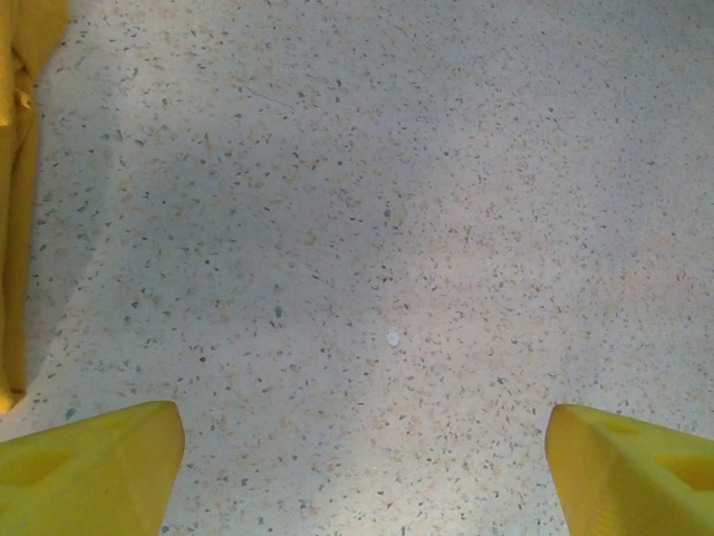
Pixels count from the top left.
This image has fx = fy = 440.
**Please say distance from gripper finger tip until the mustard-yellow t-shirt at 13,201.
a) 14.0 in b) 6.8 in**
b)

